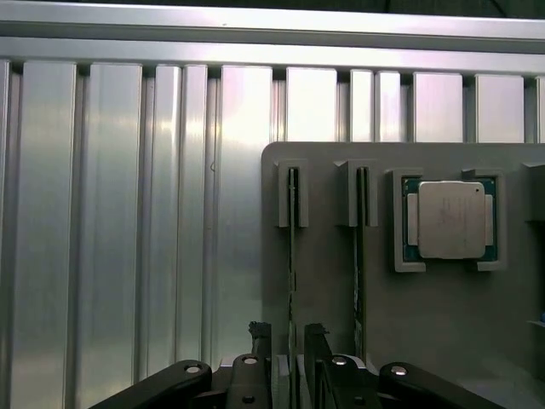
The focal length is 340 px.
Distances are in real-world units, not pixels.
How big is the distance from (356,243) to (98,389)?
171mm

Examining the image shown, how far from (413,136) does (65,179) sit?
0.21 meters

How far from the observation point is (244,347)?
0.638 feet

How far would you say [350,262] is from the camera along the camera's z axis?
0.637 ft

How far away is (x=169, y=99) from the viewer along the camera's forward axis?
201mm

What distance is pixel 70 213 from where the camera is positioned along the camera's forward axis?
0.641 feet

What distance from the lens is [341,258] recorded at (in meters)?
0.19

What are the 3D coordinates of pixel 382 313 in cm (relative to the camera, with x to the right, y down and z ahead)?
(6.4, 6.1, 19.4)

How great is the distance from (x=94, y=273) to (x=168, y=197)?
61mm

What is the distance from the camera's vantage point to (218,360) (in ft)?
0.64

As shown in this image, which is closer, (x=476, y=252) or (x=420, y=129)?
(x=476, y=252)

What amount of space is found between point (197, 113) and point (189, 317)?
0.396 ft

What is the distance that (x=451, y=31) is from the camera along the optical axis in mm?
210

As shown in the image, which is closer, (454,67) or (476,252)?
(476,252)

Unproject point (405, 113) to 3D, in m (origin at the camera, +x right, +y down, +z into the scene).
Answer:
(0.085, -0.060, 0.213)

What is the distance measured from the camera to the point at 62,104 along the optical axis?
0.20 m
